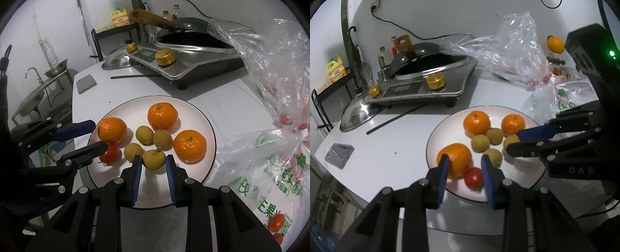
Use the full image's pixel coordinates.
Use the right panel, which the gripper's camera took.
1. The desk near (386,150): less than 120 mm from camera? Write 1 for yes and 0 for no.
0
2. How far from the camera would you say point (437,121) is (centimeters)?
27.5
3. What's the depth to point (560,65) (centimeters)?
43.0
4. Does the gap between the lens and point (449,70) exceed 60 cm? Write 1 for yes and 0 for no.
0
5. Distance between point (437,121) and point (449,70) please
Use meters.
0.139
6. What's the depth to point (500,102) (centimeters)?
30.6
